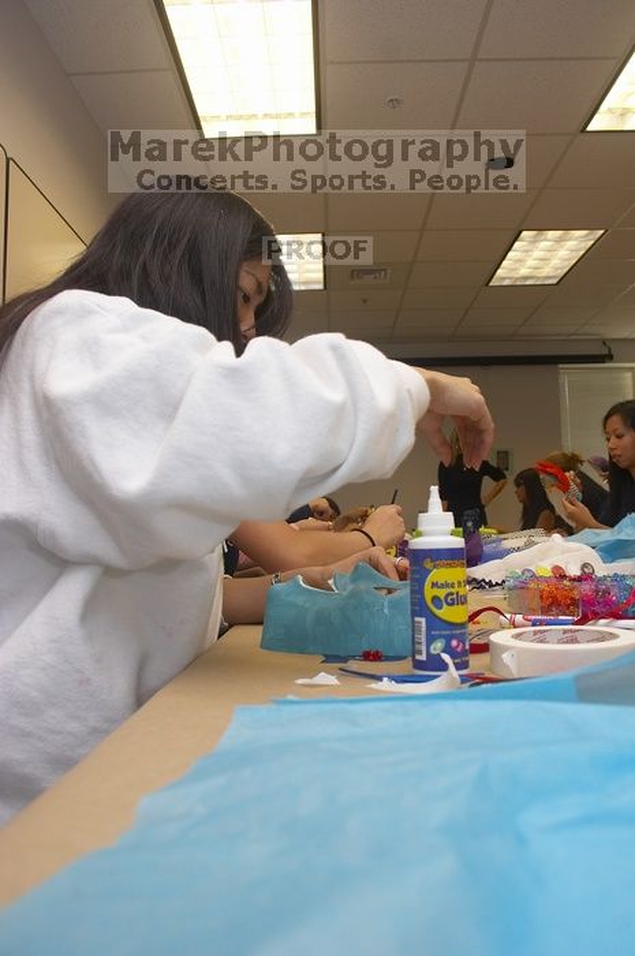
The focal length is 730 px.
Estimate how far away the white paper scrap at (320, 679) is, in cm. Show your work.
Edges: (294, 681), (339, 681)
Physical span ≈ 4.0 cm
Apparent span = 339 - 294 = 45 px
Depth = focal length * physical span / apparent span = 730 * 4.0 / 45 = 64.9 cm
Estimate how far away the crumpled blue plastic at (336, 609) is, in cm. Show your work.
Edges: (264, 611), (410, 611)
Physical span ≈ 16.8 cm
Apparent span = 410 - 264 = 146 px
Depth = focal length * physical span / apparent span = 730 * 16.8 / 146 = 84.0 cm
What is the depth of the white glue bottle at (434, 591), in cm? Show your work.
Edges: (434, 485), (440, 673)
Physical span ≈ 16.9 cm
Apparent span = sqrt((440 - 434)^2 + (673 - 485)^2) = 188 px
Depth = focal length * physical span / apparent span = 730 * 16.9 / 188 = 65.6 cm
